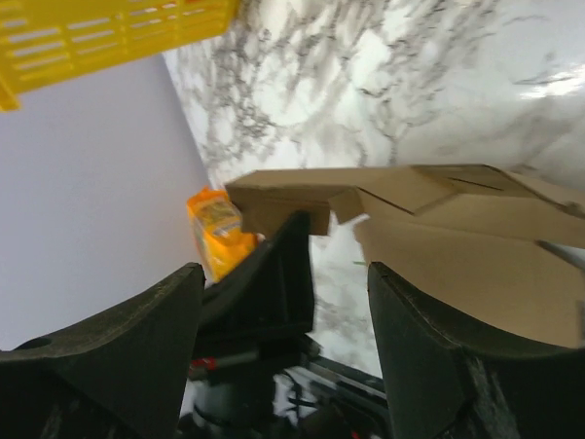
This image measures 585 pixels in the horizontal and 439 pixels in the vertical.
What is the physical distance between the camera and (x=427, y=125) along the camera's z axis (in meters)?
0.22

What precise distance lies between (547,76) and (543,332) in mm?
125

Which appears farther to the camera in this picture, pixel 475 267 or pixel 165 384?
pixel 475 267

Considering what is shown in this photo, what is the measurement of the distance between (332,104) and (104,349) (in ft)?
0.87

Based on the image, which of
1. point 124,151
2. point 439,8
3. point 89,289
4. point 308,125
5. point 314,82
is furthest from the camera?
point 124,151

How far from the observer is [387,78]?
9.43 inches

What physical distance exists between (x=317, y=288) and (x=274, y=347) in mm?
193

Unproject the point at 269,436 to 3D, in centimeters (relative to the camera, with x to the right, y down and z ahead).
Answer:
(-1.7, 15.4, 26.9)

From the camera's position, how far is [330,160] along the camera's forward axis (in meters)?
0.33

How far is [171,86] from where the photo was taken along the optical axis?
0.79 m

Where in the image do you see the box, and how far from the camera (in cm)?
(455, 248), 21.9 cm

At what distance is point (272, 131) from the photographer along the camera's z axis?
421 millimetres

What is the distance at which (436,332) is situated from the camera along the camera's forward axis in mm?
79

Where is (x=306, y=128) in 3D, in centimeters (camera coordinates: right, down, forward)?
(1.3, -8.4, 35.3)

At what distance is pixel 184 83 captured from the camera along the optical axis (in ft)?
2.23

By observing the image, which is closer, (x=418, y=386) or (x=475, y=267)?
(x=418, y=386)

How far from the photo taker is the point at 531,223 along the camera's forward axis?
0.17m

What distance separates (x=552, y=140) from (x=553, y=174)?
15mm
